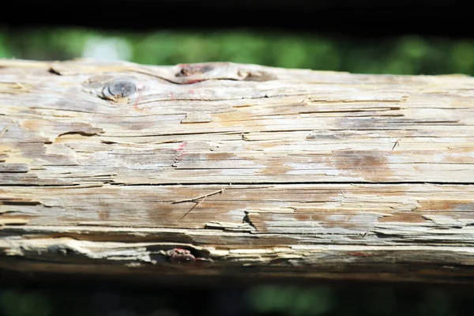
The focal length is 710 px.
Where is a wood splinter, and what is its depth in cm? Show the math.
Location: (197, 198)
Edge pixels: (179, 219), (223, 189)
Apparent size = √((223 − 179)² + (219 − 189)²) = 53 px
Actual size ≈ 2.6 cm
Depth = focal length × actual size ÷ apparent size = 710 × 2.6 ÷ 53 = 34.8 cm
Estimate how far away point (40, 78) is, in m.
0.377
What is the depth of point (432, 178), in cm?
33.8
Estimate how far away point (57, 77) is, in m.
0.376
